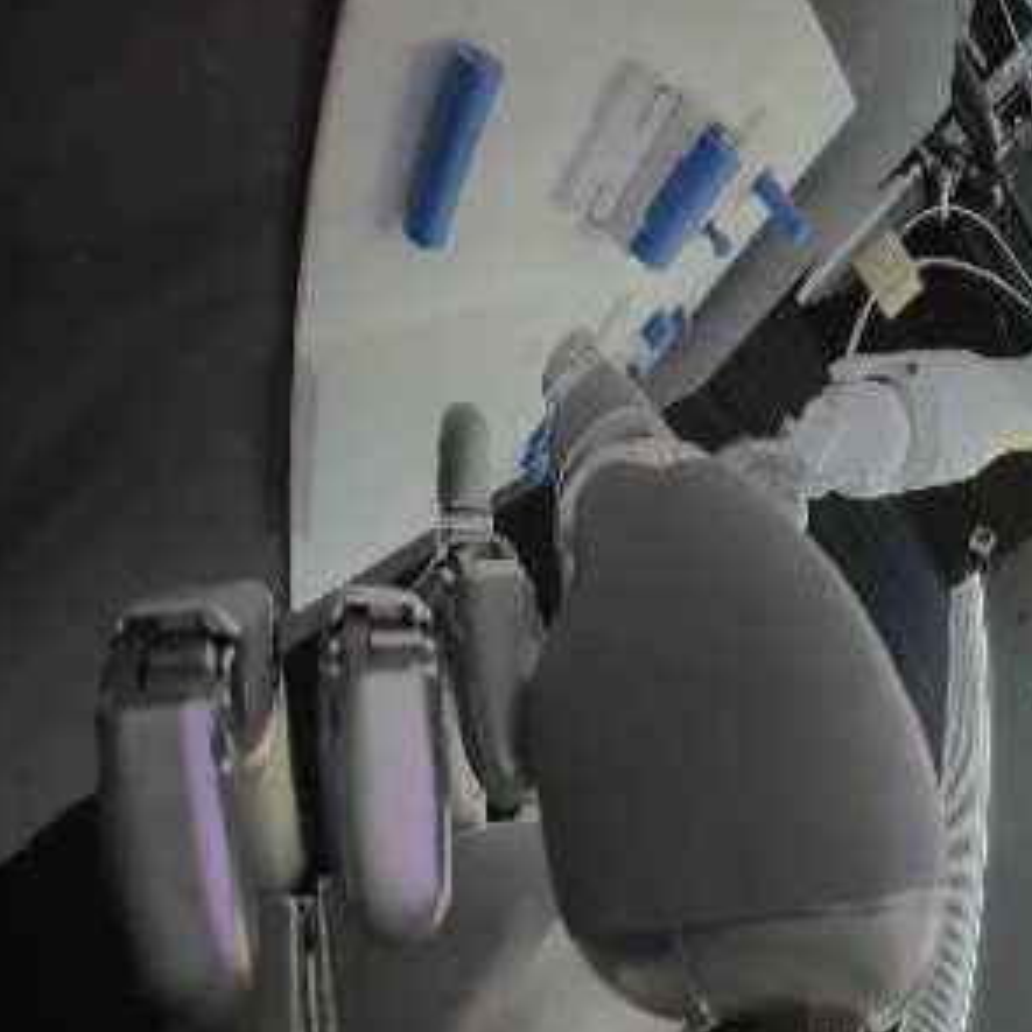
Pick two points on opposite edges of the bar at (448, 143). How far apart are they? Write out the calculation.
Physical size ≈ 4.9 cm
Edges: (416, 243), (479, 50)
Size in the image = √((479 − 416)² + (243 − 50)²) = 203 px
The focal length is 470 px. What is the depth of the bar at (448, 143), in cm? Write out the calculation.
Distance from the camera = focal length × physical size ÷ size in the image = 470 × 4.9 ÷ 203 = 11.3 cm
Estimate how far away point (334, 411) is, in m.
0.186
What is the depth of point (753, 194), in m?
0.273
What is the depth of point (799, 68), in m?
0.195
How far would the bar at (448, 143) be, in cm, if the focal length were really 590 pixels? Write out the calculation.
Distance from the camera = focal length × physical size ÷ size in the image = 590 × 4.9 ÷ 203 = 14.2 cm
